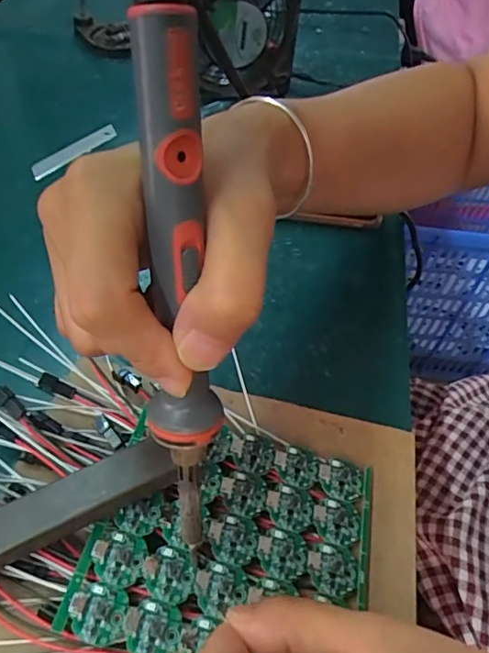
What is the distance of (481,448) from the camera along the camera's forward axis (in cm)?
41.9

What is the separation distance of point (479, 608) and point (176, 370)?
0.280m

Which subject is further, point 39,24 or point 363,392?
point 39,24

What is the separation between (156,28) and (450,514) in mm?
352

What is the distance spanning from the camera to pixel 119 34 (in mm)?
591

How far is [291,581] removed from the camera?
0.228 m

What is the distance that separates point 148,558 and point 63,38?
65.4cm

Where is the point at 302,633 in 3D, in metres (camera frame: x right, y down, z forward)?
(0.019, 0.100, 0.174)

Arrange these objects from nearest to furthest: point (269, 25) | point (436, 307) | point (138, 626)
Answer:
point (138, 626), point (269, 25), point (436, 307)

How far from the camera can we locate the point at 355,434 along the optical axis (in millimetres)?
289

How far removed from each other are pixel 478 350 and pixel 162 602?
108.1cm

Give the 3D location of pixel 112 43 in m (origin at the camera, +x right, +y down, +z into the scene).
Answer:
(-0.154, -0.331, 0.602)

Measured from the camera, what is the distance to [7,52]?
0.597 metres

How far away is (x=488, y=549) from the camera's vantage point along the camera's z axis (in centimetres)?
36.0

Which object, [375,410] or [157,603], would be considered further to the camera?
[375,410]

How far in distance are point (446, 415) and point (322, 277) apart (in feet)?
0.529

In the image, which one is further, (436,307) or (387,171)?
(436,307)

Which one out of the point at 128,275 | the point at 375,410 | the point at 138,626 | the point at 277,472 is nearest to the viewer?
the point at 128,275

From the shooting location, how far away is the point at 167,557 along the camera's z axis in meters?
0.225

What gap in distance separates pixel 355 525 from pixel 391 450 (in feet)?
0.168

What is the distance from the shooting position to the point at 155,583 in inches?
8.56

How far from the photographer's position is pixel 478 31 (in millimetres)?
1046

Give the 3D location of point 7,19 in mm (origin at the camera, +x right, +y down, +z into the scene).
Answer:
(-290, -376, 624)
